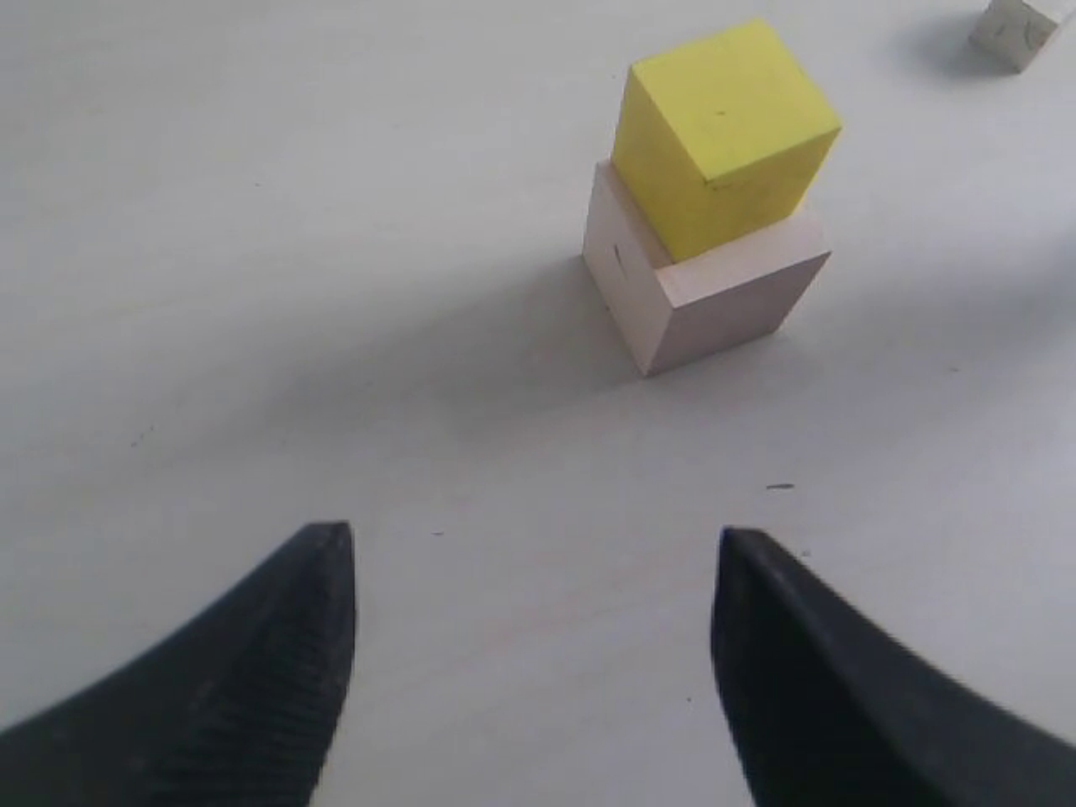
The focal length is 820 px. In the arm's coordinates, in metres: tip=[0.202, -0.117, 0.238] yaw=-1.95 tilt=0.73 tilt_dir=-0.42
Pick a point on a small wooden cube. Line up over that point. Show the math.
Small wooden cube: pixel (708, 303)
Spot straight below the gripper: (515, 654)
Gap right in the picture ≈ 0.081 m
Gap up in the picture ≈ 0.140 m
Picture right, in the arm's axes = (cos(yaw), sin(yaw)) = (cos(-1.95), sin(-1.95)) = (-0.370, -0.929)
Picture up, in the arm's axes = (-sin(yaw), cos(yaw)) = (0.929, -0.370)
Move = gap right * picture right + gap up * picture up = 0.081 * (-0.370, -0.929) + 0.140 * (0.929, -0.370) = (0.100, -0.127) m
Goal = tip + move = (0.202, -0.117) + (0.100, -0.127) = (0.302, -0.244) m
Length of the move = sqrt(0.100^2 + (-0.127)^2) = 0.162 m
Already lined up (within 0.02 m)? 0.162 >= 0.02, so no
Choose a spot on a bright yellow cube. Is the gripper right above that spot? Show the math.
Bright yellow cube: pixel (727, 130)
Spot straight below the gripper: (515, 654)
Gap right in the picture ≈ 0.075 m
Gap up in the picture ≈ 0.179 m
Picture right, in the arm's axes = (cos(yaw), sin(yaw)) = (cos(-1.95), sin(-1.95)) = (-0.370, -0.929)
Picture up, in the arm's axes = (-sin(yaw), cos(yaw)) = (0.929, -0.370)
Move = gap right * picture right + gap up * picture up = 0.075 * (-0.370, -0.929) + 0.179 * (0.929, -0.370) = (0.139, -0.136) m
Goal = tip + move = (0.202, -0.117) + (0.139, -0.136) = (0.341, -0.253) m
Length of the move = sqrt(0.139^2 + (-0.136)^2) = 0.194 m
Lined up (within 0.02 m)? 0.194 >= 0.02, so no
